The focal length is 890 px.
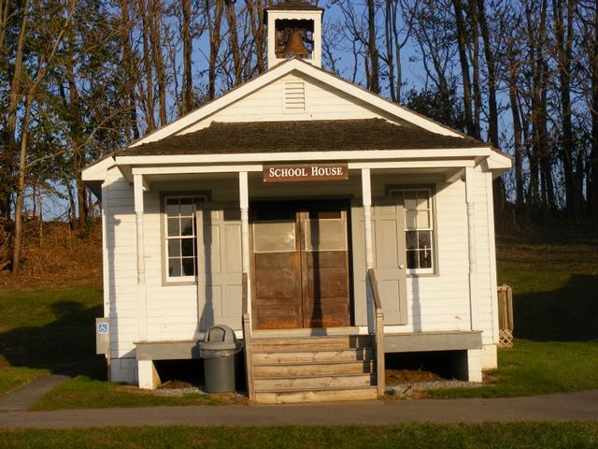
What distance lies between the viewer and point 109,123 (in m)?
36.8

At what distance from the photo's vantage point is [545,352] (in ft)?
58.0

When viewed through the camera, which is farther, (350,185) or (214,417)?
(350,185)

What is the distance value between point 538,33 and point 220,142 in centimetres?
2842

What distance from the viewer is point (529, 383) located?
1397 cm

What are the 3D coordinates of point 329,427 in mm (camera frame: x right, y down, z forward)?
(358, 2386, 10445)

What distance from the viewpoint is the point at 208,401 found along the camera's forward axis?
42.3ft

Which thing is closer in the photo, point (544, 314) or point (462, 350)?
point (462, 350)

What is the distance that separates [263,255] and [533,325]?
11.4m

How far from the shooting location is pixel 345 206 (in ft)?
53.2

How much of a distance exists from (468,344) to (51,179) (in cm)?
2271

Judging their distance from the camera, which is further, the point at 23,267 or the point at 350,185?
the point at 23,267

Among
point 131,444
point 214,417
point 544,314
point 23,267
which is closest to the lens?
point 131,444

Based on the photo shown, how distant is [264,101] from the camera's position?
1642cm

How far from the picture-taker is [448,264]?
16.0 m

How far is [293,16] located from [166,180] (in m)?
4.59

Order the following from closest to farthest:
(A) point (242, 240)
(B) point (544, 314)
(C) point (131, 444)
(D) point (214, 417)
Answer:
(C) point (131, 444) → (D) point (214, 417) → (A) point (242, 240) → (B) point (544, 314)

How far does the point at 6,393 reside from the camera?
47.2 ft

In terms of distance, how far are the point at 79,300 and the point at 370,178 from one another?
16056 mm

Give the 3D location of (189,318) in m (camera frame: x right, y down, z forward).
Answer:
(-1.94, 1.66, 15.64)

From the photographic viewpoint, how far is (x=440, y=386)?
14.0 m

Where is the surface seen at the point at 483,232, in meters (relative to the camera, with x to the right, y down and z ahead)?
(3.38, 0.15, 16.20)

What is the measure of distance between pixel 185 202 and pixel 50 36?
20295 mm
